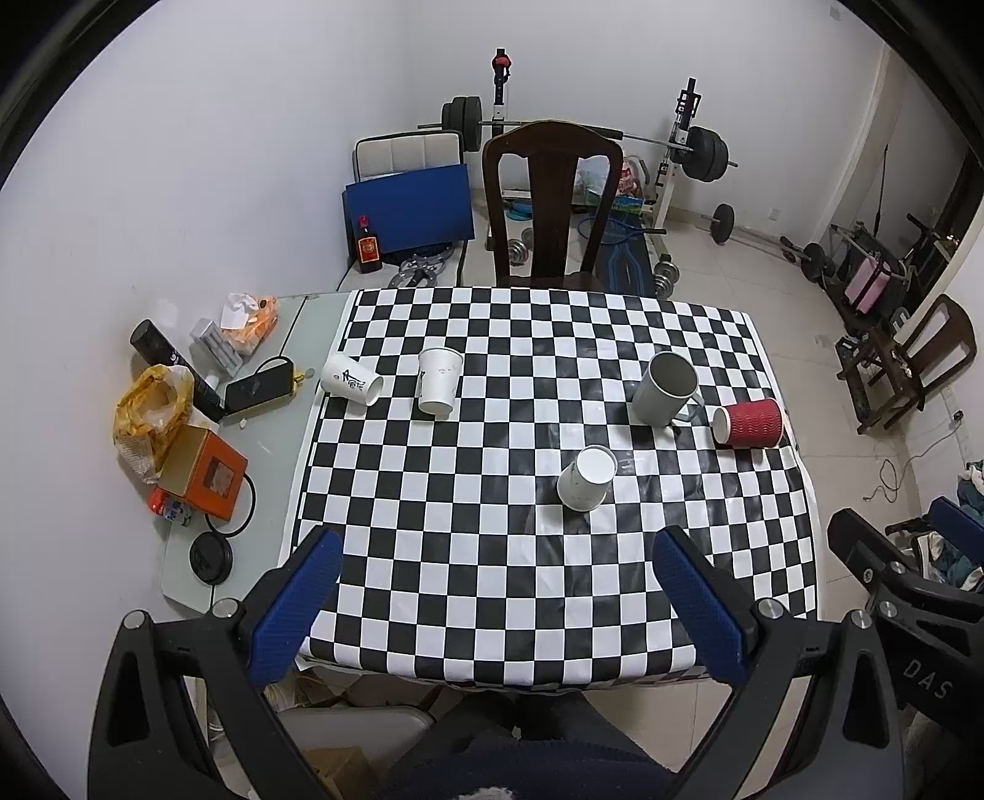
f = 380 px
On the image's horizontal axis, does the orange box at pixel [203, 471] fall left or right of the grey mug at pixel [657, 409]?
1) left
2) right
1
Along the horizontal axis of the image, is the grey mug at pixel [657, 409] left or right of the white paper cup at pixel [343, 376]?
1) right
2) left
1
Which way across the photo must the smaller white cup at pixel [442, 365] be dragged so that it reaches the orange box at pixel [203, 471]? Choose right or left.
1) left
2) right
1
